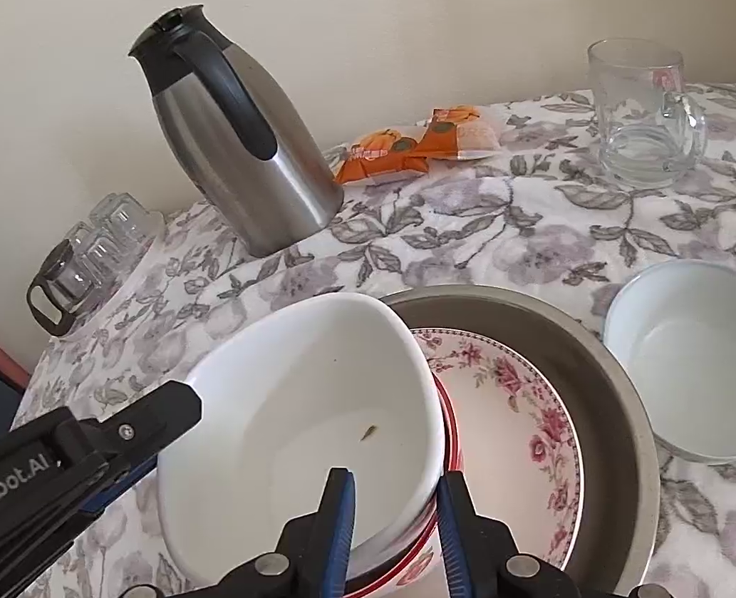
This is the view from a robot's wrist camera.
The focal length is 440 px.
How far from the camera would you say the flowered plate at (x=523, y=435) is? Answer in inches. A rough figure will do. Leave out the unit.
7
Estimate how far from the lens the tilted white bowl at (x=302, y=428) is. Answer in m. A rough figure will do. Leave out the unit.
0.18
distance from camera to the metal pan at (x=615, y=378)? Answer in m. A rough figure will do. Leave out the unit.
0.16
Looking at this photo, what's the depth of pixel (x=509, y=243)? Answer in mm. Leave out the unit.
327
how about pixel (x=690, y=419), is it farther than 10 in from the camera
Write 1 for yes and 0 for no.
0
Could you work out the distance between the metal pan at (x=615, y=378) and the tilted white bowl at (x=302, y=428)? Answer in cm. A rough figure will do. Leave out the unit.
14
